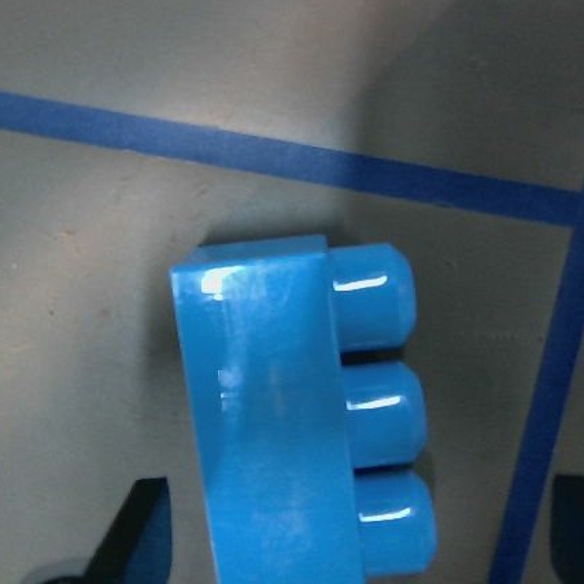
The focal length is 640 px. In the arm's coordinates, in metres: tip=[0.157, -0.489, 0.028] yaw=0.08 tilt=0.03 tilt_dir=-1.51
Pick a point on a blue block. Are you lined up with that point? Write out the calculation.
Blue block: at (288, 420)
Where the gripper would land: (364, 485)
Offset right in the picture ≈ -0.018 m
Offset up in the picture ≈ 0.019 m
Picture right, in the arm's axes = (cos(yaw), sin(yaw)) = (cos(0.08), sin(0.08)) = (0.997, 0.080)
Picture up, in the arm's axes = (-sin(yaw), cos(yaw)) = (-0.080, 0.997)
Move = offset right × picture right + offset up × picture up = -0.018 × (0.997, 0.080) + 0.019 × (-0.080, 0.997) = (-0.019, 0.018) m
Goal = tip + move = (0.157, -0.489) + (-0.019, 0.018) = (0.138, -0.471) m
Length of the move = √((-0.019)² + 0.018²) = 0.026 m
Lined up (within 0.02 m)? 0.026 ≥ 0.02, so no
